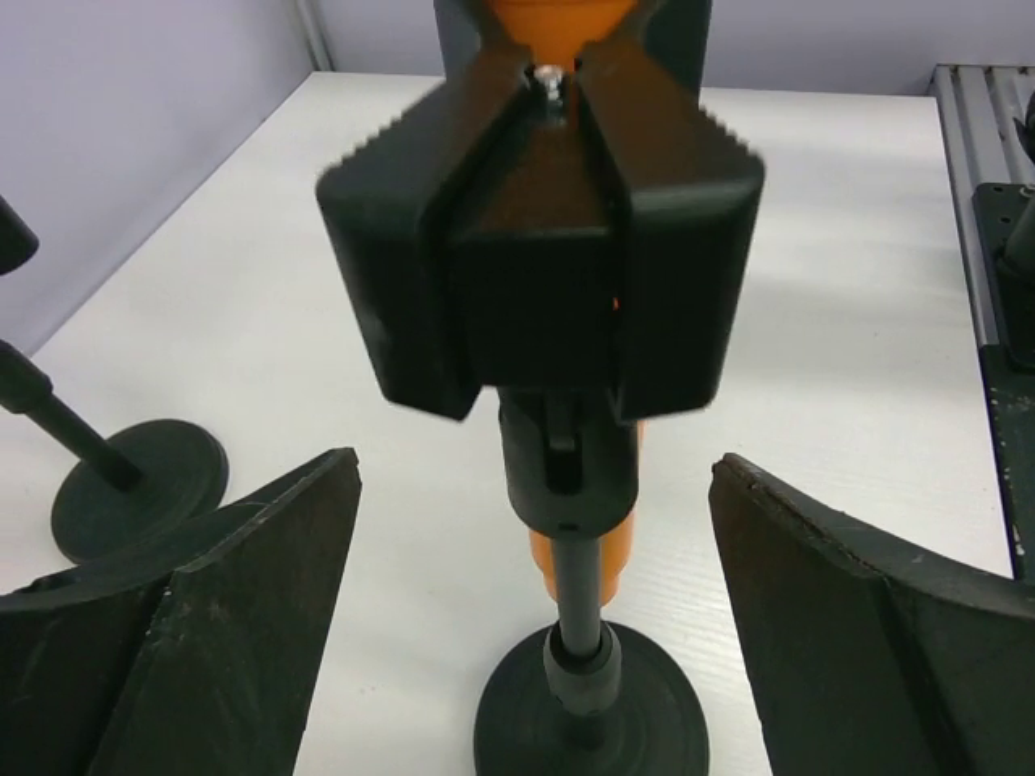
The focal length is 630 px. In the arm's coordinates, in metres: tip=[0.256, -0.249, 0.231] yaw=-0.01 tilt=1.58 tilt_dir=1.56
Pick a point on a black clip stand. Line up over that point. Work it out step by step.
Black clip stand: at (159, 472)
Going straight down, the gripper lands at: (596, 708)
Gap right in the picture: about -0.272 m
Gap up in the picture: about 0.140 m
Picture right, in the arm's axes = (cos(yaw), sin(yaw)) = (cos(-0.01), sin(-0.01)) = (1.000, -0.010)
Picture up, in the arm's axes = (-sin(yaw), cos(yaw)) = (0.010, 1.000)
Move = gap right * picture right + gap up * picture up = -0.272 * (1.000, -0.010) + 0.140 * (0.010, 1.000) = (-0.271, 0.143) m
Target = tip + move = (0.256, -0.249) + (-0.271, 0.143) = (-0.015, -0.106) m
Length of the move = sqrt((-0.271)^2 + 0.143^2) = 0.306 m
Lined up to begin with (within 0.02 m)? 0.306 >= 0.02, so no
